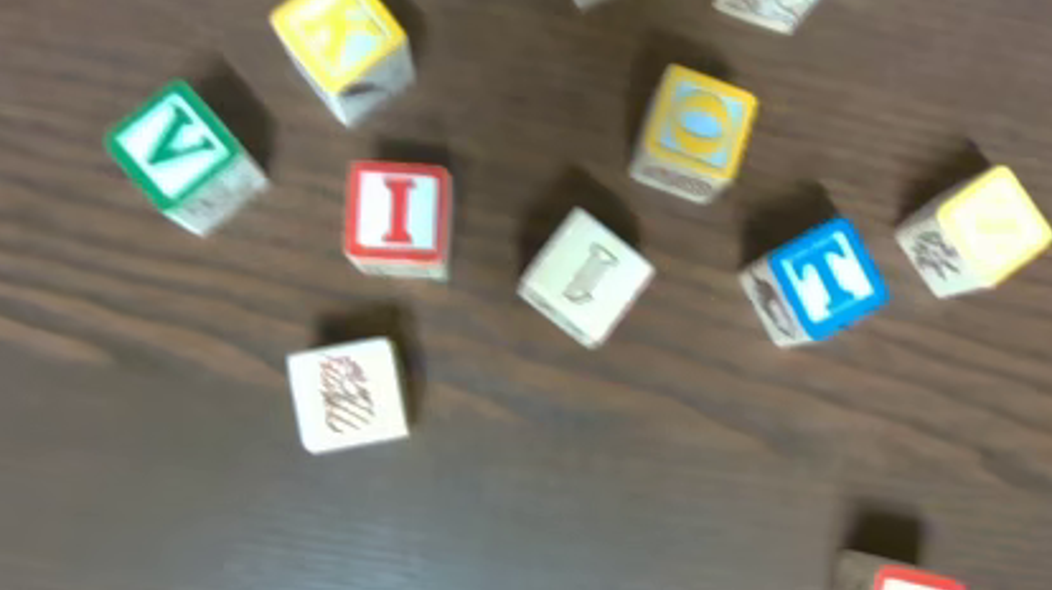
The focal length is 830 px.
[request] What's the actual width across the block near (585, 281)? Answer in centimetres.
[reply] 3.2 cm
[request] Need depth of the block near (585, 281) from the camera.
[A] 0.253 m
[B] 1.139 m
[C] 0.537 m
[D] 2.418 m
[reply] A
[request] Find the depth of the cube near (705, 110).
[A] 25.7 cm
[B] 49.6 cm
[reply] A
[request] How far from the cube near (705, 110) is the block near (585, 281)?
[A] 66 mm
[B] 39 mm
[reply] A
